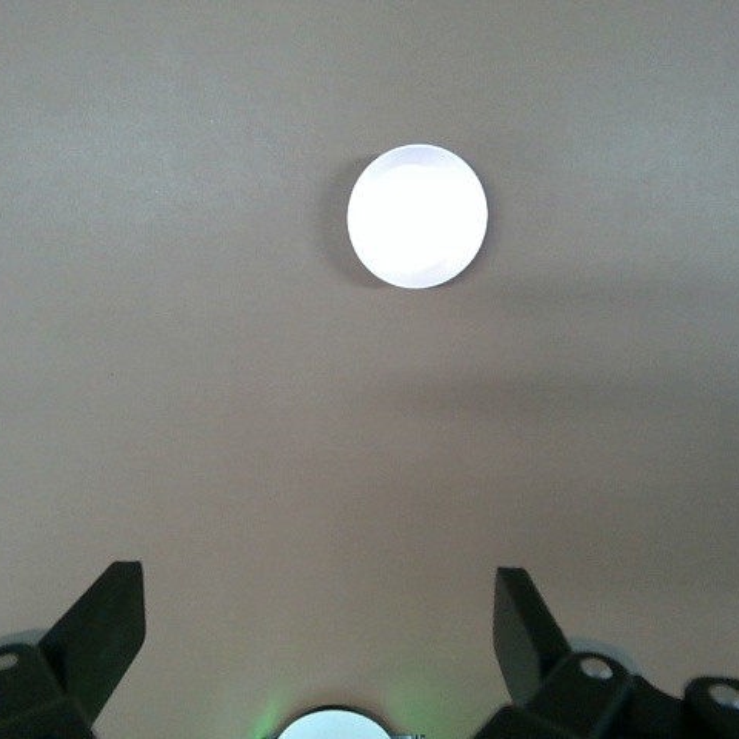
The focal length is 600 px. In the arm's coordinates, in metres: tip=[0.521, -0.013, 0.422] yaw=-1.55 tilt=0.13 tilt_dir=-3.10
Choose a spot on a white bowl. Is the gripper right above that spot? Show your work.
White bowl: at (416, 219)
Spot straight below the gripper: (345, 344)
Gap right in the picture ≈ 0.067 m
Gap up in the picture ≈ 0.117 m
Picture right, in the arm's axes = (cos(yaw), sin(yaw)) = (cos(-1.55), sin(-1.55)) = (0.021, -1.000)
Picture up, in the arm's axes = (-sin(yaw), cos(yaw)) = (1.000, 0.021)
Move = gap right × picture right + gap up × picture up = 0.067 × (0.021, -1.000) + 0.117 × (1.000, 0.021) = (0.118, -0.065) m
Goal = tip + move = (0.521, -0.013) + (0.118, -0.065) = (0.639, -0.078) m
Distance to move = √(0.118² + (-0.065)²) = 0.135 m
Lined up (within 0.02 m)? 0.135 ≥ 0.02, so no
